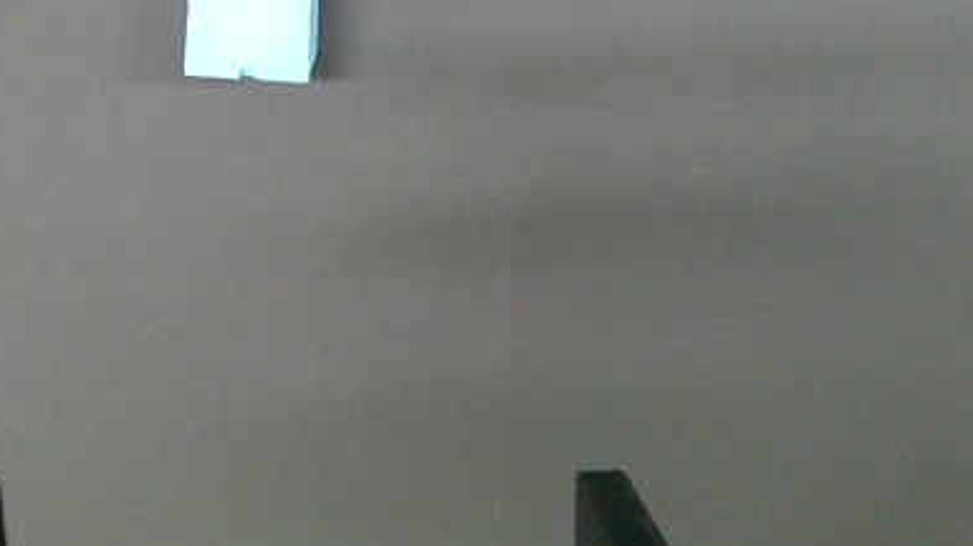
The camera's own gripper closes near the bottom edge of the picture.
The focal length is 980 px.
I'd like the distance from the camera to the blue block.
That's 46.9 centimetres.
On which side, left or right, of the fingers is the blue block?
Left, as far as I can tell.
If I want the jaws centered on the blue block vertically in the wrist view, how far up or down do I go?
I'd say 11.1 centimetres up.
